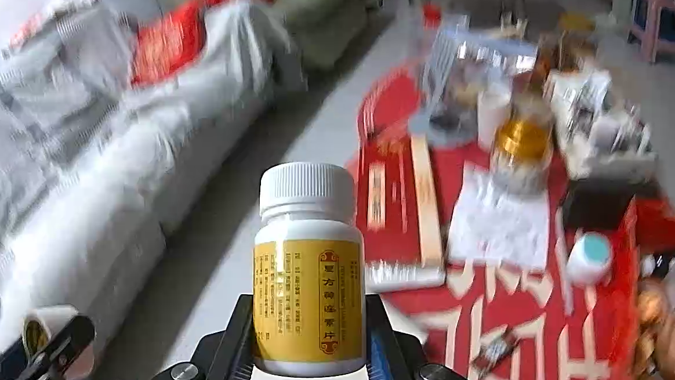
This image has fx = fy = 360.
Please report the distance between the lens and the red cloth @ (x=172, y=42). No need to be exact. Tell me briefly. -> Roughly 1306mm from the viewpoint.
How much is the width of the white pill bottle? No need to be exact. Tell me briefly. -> Something like 31mm.
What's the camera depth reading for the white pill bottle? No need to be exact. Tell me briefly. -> Looks like 96mm.
